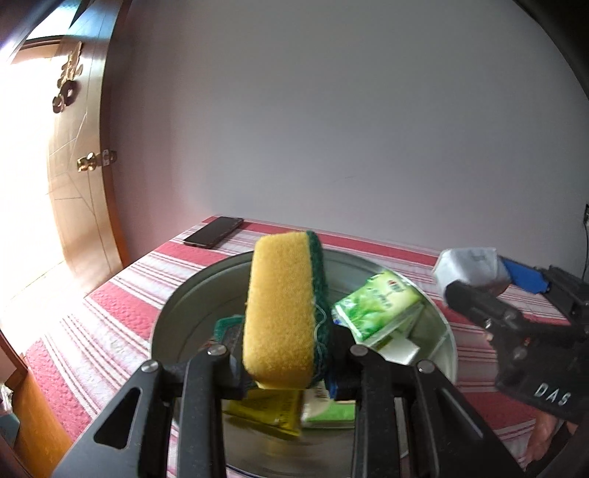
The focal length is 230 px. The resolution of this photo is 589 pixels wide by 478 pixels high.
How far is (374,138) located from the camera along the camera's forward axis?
40.5cm

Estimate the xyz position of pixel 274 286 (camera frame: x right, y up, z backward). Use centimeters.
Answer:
(-0.5, -1.3, -8.5)

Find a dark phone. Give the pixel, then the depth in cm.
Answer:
[213,231], 47.3 cm

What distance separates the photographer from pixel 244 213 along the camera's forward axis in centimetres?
57.3

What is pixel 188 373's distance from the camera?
0.206 ft

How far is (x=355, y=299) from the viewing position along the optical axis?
202mm

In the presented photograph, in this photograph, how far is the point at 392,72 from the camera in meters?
0.323

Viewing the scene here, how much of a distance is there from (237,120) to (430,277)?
1.776 feet

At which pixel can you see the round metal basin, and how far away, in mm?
(176, 313), 198 mm

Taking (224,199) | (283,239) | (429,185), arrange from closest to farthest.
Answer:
(283,239), (429,185), (224,199)

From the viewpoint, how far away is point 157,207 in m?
0.658

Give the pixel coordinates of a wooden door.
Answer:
(79,165)

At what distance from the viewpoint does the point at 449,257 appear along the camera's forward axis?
11.7 cm

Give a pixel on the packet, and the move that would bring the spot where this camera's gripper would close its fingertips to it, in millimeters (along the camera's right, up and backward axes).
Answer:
[469, 268], offset (117, 24, 20)

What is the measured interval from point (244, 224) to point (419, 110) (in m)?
0.483

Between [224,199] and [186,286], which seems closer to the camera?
[186,286]

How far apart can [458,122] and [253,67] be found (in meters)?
0.480

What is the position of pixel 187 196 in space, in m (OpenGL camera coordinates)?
(-0.297, 0.164, -0.603)

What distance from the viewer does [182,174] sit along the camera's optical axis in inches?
22.71

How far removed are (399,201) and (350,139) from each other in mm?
171
